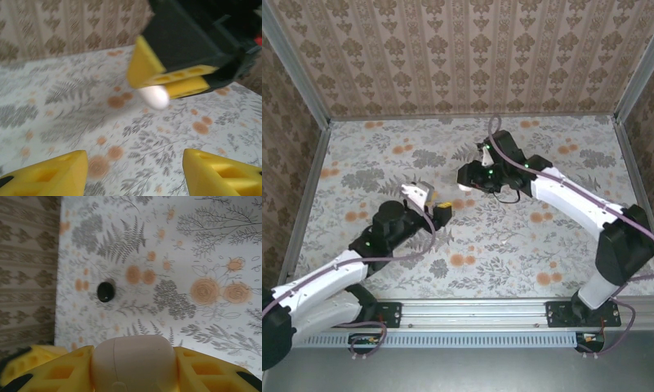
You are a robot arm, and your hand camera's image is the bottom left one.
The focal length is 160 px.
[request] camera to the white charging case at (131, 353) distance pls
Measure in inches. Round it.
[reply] 3
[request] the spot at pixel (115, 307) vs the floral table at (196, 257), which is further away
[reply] spot at pixel (115, 307)
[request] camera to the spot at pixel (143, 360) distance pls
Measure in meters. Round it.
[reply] 0.07
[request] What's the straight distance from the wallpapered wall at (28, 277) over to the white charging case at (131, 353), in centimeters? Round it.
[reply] 63
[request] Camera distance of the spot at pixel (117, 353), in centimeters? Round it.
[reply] 7
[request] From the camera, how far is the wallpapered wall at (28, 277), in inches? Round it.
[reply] 22
